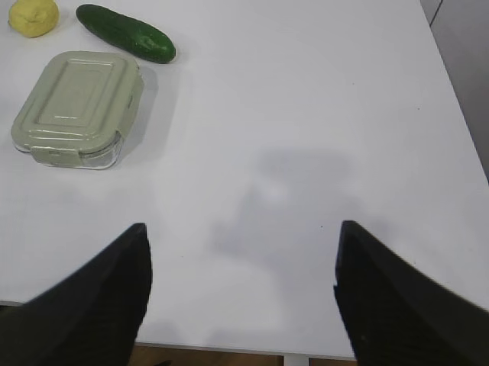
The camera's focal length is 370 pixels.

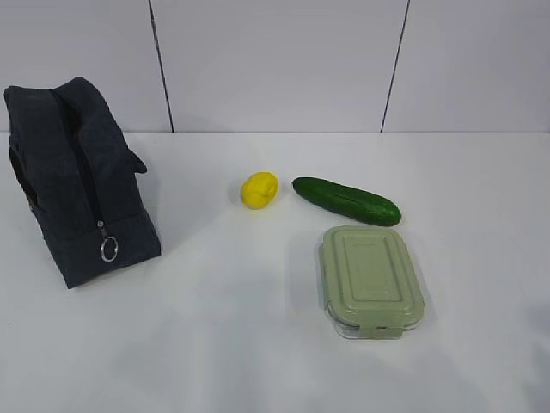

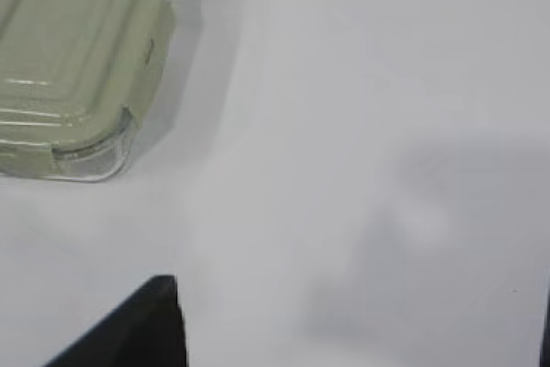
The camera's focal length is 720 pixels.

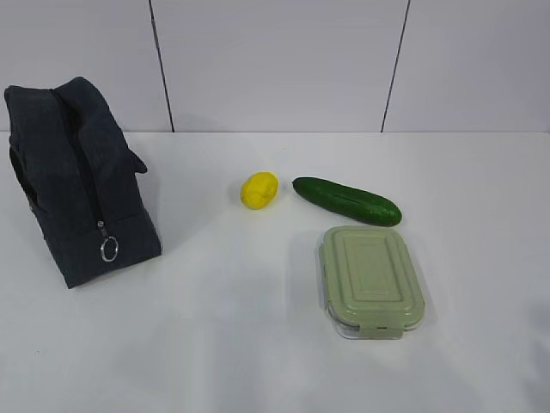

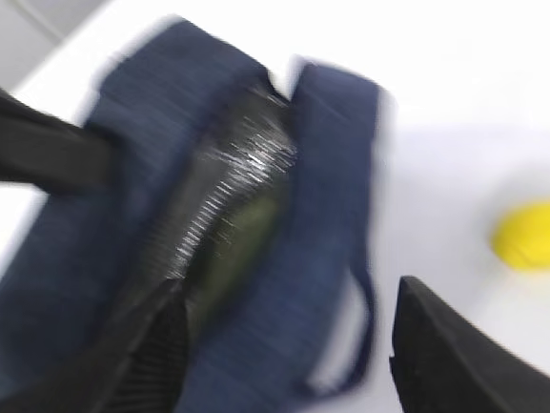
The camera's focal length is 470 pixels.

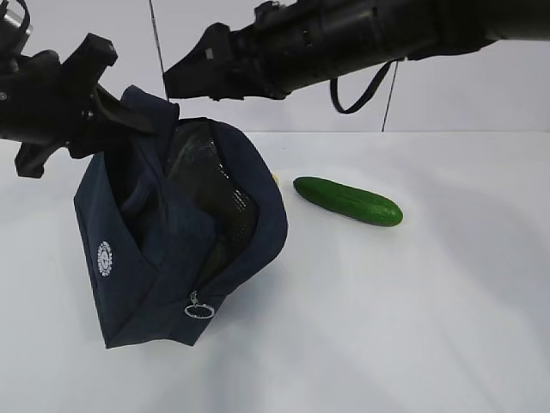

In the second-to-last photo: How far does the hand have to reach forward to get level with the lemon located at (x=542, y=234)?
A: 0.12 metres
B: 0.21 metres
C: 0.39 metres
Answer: B
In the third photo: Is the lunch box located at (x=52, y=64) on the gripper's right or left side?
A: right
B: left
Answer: B
